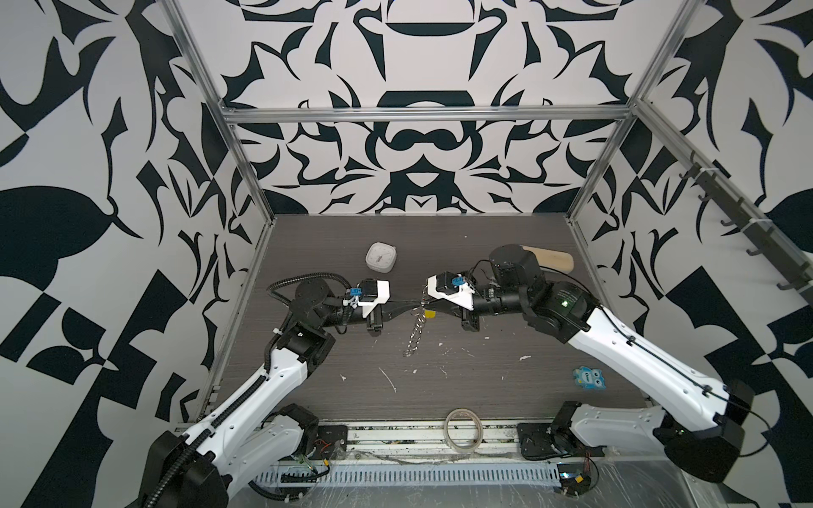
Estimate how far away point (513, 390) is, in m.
0.843
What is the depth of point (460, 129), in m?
1.009
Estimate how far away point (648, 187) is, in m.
0.897
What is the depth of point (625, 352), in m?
0.437
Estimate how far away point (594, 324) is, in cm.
45.9
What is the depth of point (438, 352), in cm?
90.1
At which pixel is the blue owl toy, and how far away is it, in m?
(593, 379), 0.833 m
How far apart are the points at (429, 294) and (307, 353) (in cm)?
23.2
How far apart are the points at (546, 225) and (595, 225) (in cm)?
16.4
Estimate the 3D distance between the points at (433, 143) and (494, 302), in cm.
66.7
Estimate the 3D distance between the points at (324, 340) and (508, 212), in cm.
93.0
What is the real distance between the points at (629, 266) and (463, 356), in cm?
57.7
